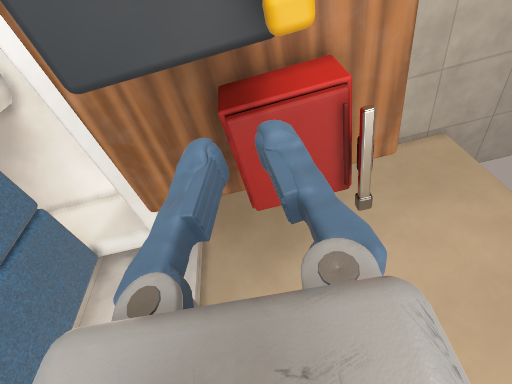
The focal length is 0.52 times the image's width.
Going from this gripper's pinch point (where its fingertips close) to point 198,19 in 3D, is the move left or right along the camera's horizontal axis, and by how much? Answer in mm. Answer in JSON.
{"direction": "left", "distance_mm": 43}

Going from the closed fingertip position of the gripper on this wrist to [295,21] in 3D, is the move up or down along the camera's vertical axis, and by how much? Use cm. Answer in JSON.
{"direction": "up", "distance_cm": 10.2}

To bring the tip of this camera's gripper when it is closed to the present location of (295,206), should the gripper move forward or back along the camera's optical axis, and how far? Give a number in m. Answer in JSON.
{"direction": "back", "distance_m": 0.031}

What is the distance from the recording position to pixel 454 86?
1.375 meters

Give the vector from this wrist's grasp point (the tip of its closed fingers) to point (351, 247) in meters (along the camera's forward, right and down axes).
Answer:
(-0.054, 0.030, 0.031)

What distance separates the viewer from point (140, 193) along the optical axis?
2.054 feet

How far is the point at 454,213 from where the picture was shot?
1.190 meters

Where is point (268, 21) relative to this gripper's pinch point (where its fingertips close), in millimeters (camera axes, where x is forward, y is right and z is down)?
(76, 15, -104)

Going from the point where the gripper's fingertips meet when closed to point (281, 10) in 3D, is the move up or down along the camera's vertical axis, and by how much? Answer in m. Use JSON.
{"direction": "up", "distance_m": 0.107}

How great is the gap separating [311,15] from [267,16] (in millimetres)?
31

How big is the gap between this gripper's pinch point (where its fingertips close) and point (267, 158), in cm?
2.4

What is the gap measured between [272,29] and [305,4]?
0.027 meters

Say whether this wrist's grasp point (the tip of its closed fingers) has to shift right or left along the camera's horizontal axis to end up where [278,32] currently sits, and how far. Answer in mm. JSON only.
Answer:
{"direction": "right", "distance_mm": 23}

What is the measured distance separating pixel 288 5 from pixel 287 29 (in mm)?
15

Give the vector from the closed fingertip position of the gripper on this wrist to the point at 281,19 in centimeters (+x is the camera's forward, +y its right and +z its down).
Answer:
(7.2, 2.4, -10.3)

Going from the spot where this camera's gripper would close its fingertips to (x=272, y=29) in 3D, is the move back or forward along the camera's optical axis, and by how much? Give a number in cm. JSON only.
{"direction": "forward", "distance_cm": 7.8}

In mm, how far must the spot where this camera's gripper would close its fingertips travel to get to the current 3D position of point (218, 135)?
438

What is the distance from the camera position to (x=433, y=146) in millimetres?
1500

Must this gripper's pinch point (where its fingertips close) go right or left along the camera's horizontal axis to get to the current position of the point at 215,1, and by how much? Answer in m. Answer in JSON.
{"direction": "left", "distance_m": 0.027}

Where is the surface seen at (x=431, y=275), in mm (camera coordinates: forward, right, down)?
(1033, 656, 312)
